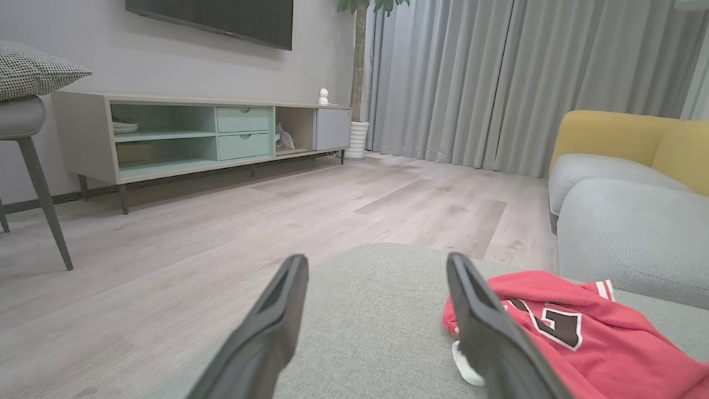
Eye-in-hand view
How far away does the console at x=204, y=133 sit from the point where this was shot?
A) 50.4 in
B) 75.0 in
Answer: B)
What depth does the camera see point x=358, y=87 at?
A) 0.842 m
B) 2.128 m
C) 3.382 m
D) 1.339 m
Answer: C)
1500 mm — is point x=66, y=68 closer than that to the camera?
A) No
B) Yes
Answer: B)
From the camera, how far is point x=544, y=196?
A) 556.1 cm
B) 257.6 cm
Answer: B)
